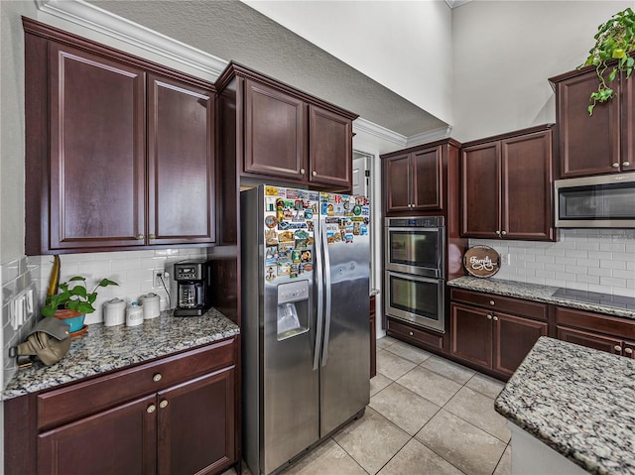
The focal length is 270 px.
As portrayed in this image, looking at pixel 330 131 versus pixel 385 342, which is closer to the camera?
pixel 330 131

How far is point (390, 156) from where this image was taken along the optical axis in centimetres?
347

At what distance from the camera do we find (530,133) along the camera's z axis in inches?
102

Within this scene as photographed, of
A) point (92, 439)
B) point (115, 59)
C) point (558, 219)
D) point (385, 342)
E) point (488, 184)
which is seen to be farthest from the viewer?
point (385, 342)

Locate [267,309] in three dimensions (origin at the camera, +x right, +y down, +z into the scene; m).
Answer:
(-0.29, 0.42, 1.56)

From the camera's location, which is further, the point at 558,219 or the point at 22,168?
the point at 558,219

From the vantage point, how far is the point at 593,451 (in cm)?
65

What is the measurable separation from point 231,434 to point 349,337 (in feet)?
3.14

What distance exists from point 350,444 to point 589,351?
1.53 meters

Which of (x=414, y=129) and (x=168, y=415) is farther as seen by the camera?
(x=414, y=129)

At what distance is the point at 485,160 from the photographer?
2.88 m

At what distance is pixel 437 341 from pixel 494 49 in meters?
3.47

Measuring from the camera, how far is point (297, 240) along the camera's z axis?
167cm

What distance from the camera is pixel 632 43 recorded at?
1.97 meters

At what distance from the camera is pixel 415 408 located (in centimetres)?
227

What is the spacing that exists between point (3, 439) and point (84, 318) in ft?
2.19

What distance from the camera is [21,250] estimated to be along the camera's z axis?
1255mm

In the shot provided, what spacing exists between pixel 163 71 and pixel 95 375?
170 centimetres

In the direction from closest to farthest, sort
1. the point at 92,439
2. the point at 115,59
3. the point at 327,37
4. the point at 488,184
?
the point at 92,439
the point at 115,59
the point at 327,37
the point at 488,184

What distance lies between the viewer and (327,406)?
1.87 m

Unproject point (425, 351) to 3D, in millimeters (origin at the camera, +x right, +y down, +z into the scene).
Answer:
(1303, 1381, 3250)

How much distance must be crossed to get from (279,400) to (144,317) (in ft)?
3.34

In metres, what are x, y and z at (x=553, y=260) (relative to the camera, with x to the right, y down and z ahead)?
(2.39, 0.23, 2.73)
